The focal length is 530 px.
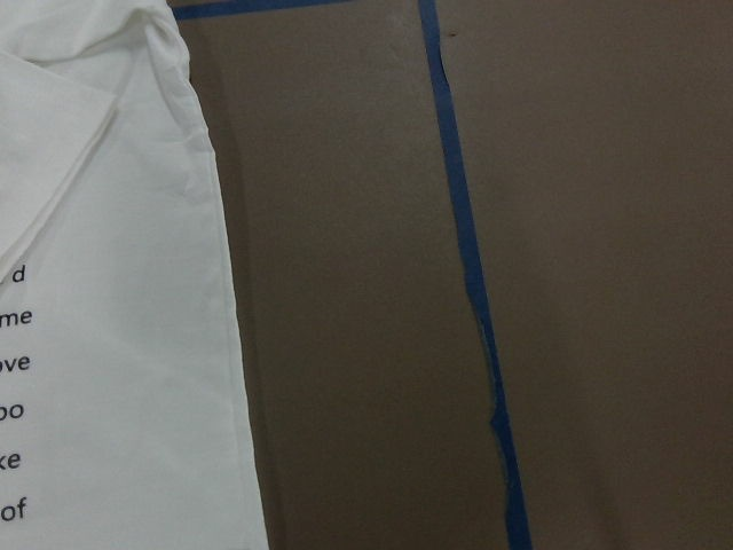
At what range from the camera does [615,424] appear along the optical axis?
24.9 cm

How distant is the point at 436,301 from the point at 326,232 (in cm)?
6.8

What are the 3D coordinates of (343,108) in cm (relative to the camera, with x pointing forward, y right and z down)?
(29.8, -1.4, -9.3)

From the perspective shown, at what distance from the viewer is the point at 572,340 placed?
0.260m

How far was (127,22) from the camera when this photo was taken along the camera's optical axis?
1.021ft

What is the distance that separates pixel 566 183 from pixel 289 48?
176 mm

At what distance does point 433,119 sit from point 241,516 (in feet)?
0.735

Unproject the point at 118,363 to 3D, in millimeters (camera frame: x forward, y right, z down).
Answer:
(260, -122, 44)

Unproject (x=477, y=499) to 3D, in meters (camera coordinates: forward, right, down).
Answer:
(0.241, 0.050, 0.103)

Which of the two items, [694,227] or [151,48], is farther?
[151,48]

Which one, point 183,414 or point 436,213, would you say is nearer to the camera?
point 183,414

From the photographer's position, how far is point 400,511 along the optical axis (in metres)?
0.240

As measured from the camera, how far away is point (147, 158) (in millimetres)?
292

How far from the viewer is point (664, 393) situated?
0.828ft

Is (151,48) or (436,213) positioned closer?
(436,213)

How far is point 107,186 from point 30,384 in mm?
108

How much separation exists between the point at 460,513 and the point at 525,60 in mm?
246

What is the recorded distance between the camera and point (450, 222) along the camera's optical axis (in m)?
0.278

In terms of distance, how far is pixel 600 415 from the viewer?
250mm

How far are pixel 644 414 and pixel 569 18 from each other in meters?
0.227

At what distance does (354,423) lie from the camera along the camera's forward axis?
0.251m

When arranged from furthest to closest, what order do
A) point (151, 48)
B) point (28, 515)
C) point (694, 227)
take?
point (151, 48) → point (694, 227) → point (28, 515)

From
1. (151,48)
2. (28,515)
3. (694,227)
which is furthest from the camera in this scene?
(151,48)
